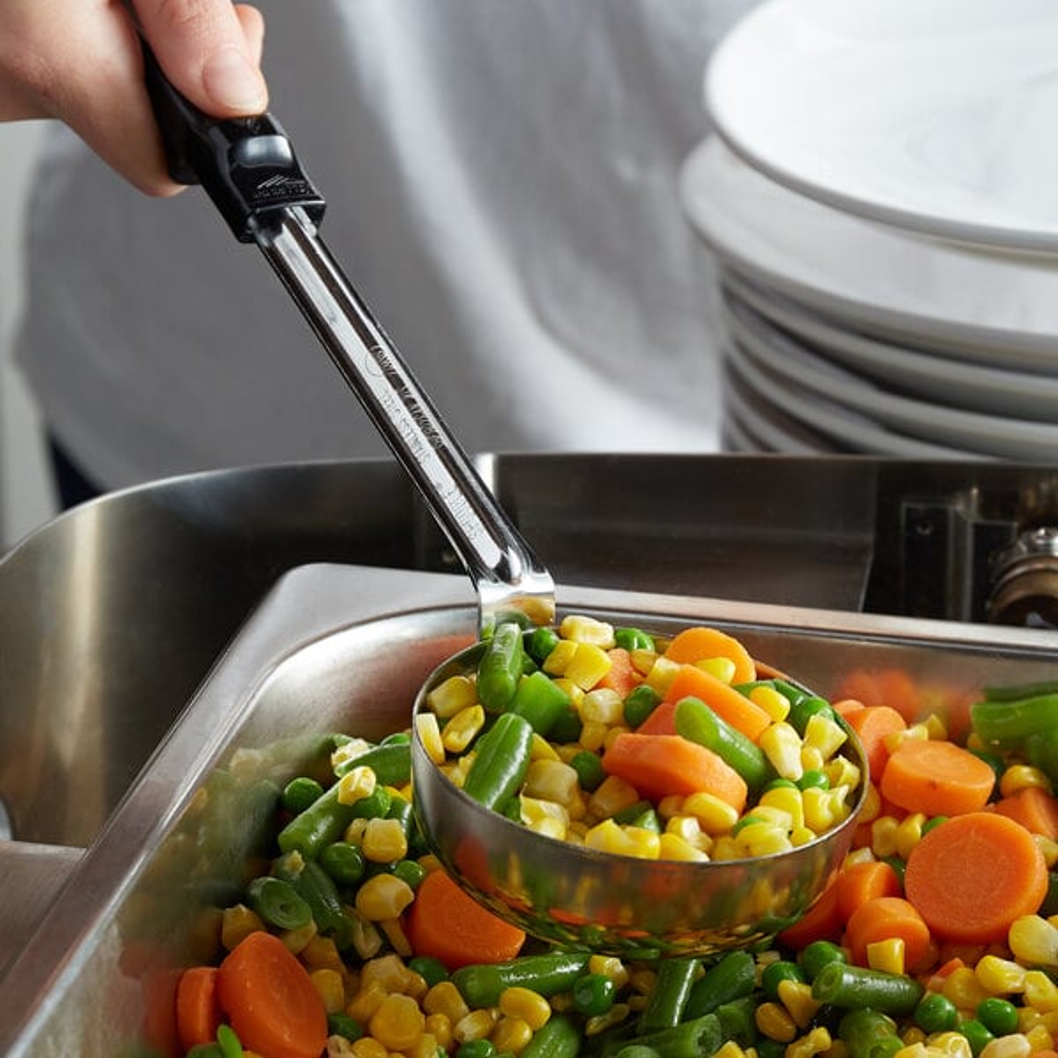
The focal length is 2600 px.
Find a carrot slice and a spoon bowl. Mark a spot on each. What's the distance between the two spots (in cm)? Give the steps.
Carrot slice: at (976, 877), depth ≈ 65.2 cm
Spoon bowl: at (616, 880), depth ≈ 58.8 cm
Gap in the image plane ≈ 9.3 cm
Depth gap = 65.2 − 58.8 = 6.4 cm
Straight-line distance = √(gap in the image plane² + depth gap²) = √(9.3² + 6.4²) = 11.3 cm
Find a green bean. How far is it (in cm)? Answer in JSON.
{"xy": [519, 976], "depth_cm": 63.0}
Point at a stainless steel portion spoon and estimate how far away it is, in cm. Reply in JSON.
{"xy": [351, 337], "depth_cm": 65.8}
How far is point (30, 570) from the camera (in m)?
0.713
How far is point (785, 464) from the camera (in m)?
0.759
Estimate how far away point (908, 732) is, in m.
0.685
